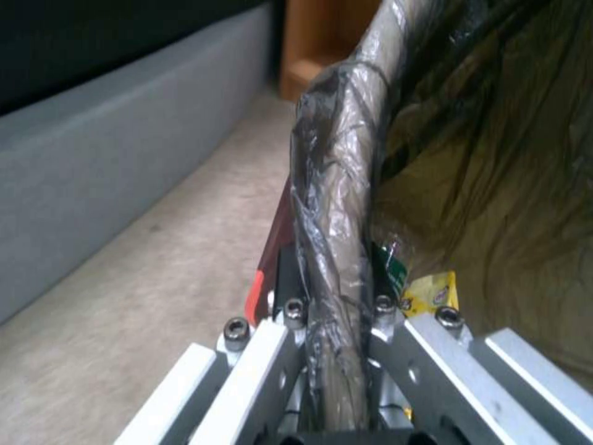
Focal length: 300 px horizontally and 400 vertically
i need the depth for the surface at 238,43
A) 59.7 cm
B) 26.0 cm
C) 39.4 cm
A)
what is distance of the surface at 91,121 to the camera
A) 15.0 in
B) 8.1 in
A)
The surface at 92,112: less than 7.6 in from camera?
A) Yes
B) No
B)
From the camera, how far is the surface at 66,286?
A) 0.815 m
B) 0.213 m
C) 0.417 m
C)
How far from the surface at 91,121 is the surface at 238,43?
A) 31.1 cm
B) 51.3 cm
A)
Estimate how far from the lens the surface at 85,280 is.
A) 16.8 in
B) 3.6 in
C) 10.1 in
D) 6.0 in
A)
